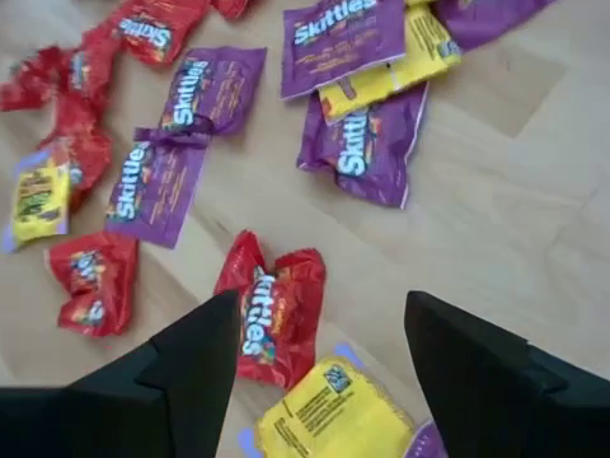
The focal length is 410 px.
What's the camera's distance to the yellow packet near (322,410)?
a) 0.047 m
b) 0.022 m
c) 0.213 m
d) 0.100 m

c

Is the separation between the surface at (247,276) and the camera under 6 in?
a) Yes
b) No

b

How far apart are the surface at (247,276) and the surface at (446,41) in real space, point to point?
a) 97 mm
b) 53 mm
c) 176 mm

c

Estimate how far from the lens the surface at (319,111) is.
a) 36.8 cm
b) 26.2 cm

b

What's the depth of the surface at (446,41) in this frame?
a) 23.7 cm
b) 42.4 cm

a

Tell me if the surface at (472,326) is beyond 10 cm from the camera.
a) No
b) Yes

a

